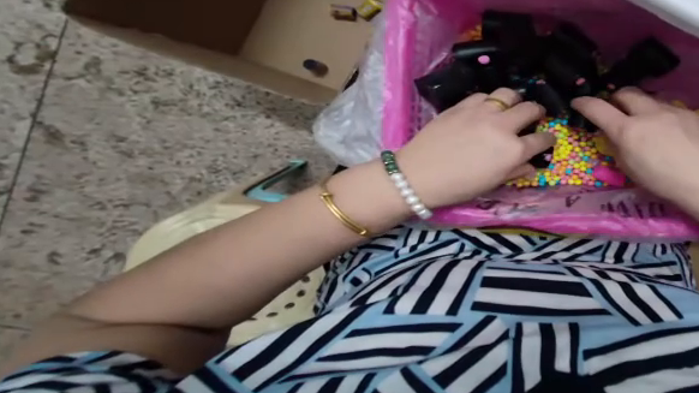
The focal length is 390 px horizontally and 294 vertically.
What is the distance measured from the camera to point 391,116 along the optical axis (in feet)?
0.989

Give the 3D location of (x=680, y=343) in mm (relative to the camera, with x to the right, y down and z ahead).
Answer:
(146, 97, 149)

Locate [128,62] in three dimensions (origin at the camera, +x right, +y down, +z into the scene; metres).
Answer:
(-0.402, -0.365, 1.043)

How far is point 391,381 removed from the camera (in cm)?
17.7

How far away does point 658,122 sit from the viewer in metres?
0.197

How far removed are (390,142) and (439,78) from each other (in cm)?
7.2

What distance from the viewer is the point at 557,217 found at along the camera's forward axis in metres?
0.267

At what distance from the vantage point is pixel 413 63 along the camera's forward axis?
0.961 feet

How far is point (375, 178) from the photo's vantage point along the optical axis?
10.73 inches

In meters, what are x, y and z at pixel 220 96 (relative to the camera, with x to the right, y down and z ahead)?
(-0.246, -0.282, 1.007)

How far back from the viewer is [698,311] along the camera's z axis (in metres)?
0.165

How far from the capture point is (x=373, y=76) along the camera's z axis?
29.9 centimetres

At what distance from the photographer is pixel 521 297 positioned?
0.644ft

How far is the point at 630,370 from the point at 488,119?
20.9 centimetres

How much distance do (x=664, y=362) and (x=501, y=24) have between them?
31.6cm
